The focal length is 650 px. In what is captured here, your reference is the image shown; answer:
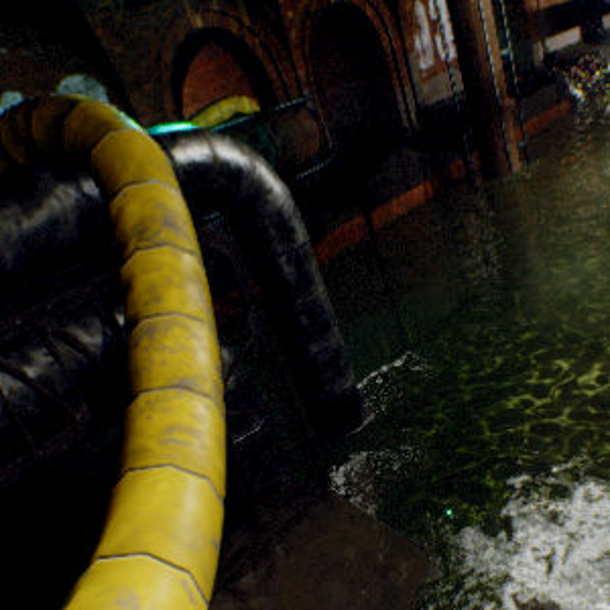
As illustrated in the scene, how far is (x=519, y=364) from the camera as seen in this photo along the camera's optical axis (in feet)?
52.0

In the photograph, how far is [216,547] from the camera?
2.19 m

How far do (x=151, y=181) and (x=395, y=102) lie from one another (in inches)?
724

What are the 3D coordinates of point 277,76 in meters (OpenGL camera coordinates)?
(-0.60, 5.36, -17.21)

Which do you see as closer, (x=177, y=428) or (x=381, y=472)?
(x=177, y=428)

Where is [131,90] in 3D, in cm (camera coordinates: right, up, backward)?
(-332, 398, -1382)

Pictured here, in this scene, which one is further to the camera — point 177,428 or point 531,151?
point 531,151

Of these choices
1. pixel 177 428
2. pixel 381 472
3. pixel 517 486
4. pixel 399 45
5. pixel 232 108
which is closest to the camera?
pixel 177 428

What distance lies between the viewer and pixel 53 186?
15.3ft

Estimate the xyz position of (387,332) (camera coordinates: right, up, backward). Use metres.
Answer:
(2.11, -0.81, -16.48)

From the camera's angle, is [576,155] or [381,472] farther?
[576,155]

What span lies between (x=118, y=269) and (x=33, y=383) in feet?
2.53

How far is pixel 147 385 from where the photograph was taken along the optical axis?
2.70 m

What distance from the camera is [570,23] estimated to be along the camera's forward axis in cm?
3028

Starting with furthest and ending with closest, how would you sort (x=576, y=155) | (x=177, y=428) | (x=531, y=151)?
(x=576, y=155) → (x=531, y=151) → (x=177, y=428)

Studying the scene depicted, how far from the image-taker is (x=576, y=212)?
24.4 m

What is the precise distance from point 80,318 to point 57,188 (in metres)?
1.39

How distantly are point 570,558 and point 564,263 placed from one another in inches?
525

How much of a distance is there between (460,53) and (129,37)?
25.6 ft

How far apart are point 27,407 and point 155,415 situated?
1.18 metres

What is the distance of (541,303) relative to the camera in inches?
712

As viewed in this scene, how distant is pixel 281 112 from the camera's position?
1187 cm

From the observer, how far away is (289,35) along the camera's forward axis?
1696cm
